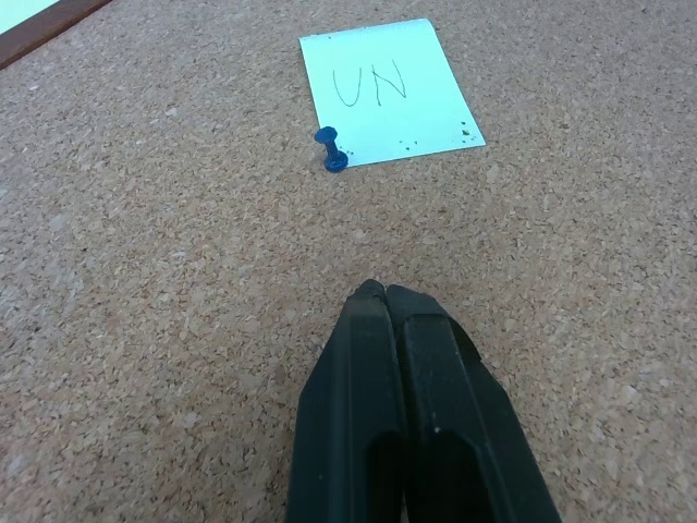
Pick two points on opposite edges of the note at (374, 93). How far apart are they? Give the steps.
Actual size ≈ 5.2 cm
Opposite edges: (314, 103), (455, 81)
Apparent size = √((455 - 314)² + (103 - 81)²) = 143 px
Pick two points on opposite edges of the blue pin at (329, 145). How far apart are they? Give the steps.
Actual size ≈ 1.4 cm
Opposite edges: (323, 128), (339, 171)
Apparent size = √((339 - 323)² + (171 - 128)²) = 46 px
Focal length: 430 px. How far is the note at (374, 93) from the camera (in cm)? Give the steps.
Depth = focal length × actual size / apparent size = 430 × 5.2 / 143 = 15.6 cm
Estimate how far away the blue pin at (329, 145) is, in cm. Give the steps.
Depth = focal length × actual size / apparent size = 430 × 1.4 / 46 = 13.1 cm
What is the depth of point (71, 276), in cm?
11.4
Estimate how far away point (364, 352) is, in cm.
6.7
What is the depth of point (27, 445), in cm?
9.1
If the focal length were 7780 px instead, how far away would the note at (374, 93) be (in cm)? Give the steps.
Depth = focal length × actual size / apparent size = 7780 × 5.2 / 143 = 282.9 cm
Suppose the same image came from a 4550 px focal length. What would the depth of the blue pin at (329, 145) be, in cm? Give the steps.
Depth = focal length × actual size / apparent size = 4550 × 1.4 / 46 = 138.5 cm
